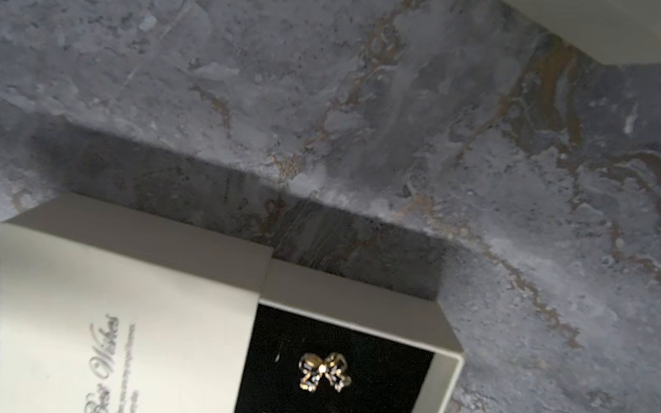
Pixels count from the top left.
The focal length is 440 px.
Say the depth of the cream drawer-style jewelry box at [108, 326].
Roughly 12.3 centimeters from the viewpoint.
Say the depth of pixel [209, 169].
Roughly 14.9 centimeters from the viewpoint.
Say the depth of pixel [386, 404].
Roughly 14.4 centimeters from the viewpoint.
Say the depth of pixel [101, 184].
Roughly 14.9 centimeters from the viewpoint.
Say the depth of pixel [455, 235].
Roughly 15.6 centimeters from the viewpoint.
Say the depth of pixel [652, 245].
Roughly 15.8 centimeters from the viewpoint.
